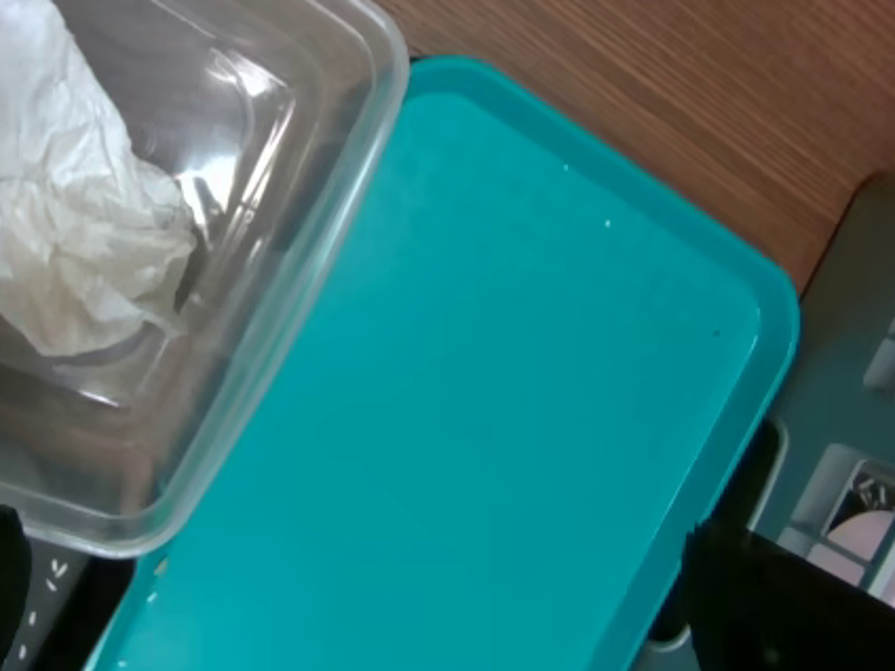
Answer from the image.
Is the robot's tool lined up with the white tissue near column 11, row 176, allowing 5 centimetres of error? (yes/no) no
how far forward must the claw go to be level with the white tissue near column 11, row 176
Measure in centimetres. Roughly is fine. 16
